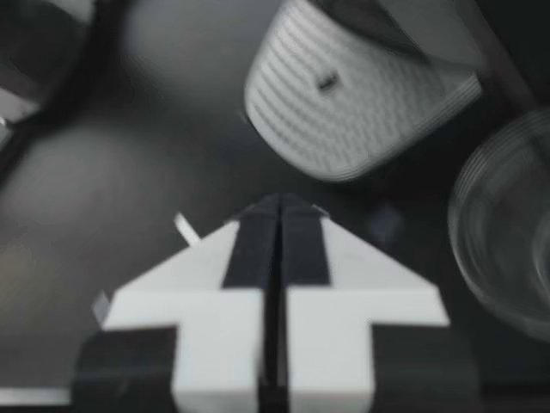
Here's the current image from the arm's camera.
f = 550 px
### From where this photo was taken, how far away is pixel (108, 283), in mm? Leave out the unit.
476

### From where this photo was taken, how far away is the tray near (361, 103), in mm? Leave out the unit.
332

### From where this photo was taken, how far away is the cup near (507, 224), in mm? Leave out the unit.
257

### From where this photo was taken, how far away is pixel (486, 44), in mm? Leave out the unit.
251

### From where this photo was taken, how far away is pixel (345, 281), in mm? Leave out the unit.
73

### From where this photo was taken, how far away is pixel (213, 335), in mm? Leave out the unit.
63

